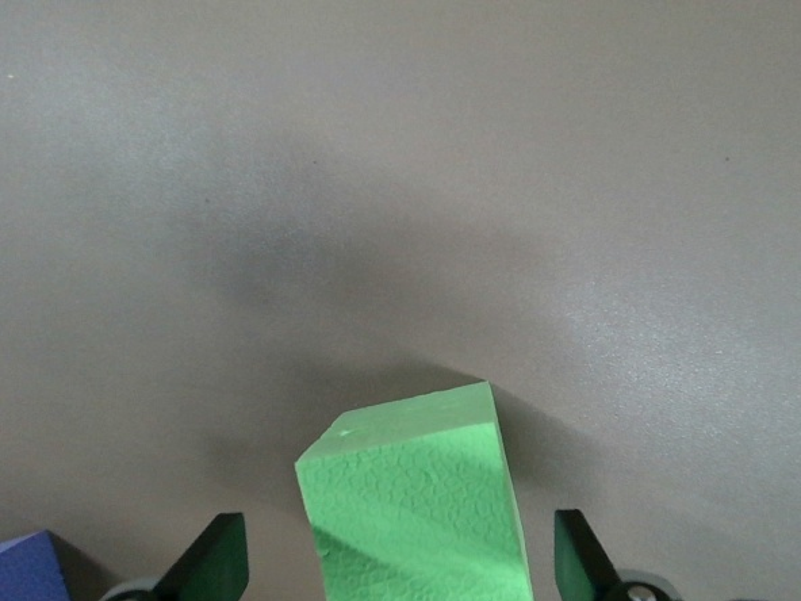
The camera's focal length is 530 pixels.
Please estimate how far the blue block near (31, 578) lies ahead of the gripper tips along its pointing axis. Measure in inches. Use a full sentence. The fingertips would draw even with the blue block near (31, 578) after a forward move of 1.8 inches.
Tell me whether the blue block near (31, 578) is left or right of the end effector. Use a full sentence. To line up with the blue block near (31, 578), the gripper must shift left.
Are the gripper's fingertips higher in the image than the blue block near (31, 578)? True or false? True.
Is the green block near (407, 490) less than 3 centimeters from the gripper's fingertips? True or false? true
